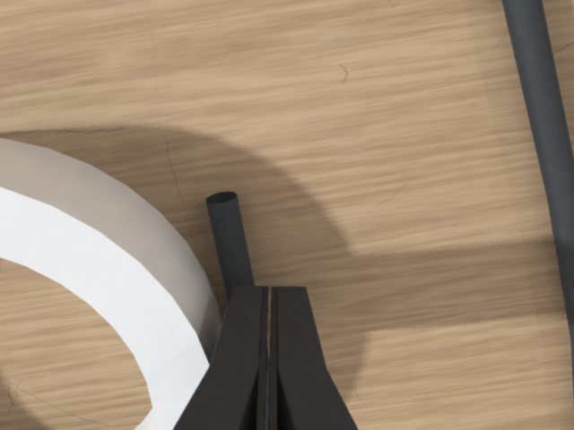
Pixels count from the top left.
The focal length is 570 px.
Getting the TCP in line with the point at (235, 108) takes 6mm left and 46mm up.
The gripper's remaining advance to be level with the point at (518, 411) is 15mm.
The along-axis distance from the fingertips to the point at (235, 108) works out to 8mm.
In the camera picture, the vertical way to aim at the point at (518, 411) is down.
